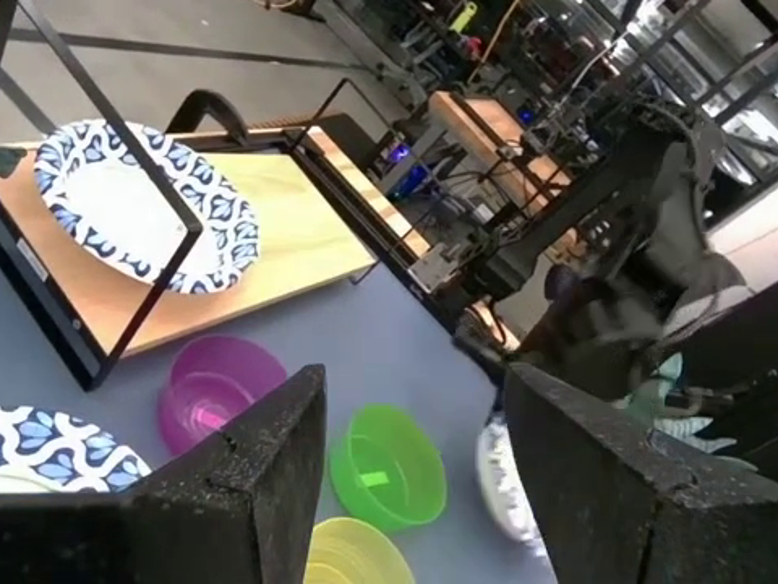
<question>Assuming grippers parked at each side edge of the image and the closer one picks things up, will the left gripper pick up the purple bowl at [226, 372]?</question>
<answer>yes</answer>
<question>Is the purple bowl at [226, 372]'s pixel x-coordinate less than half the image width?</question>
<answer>yes</answer>
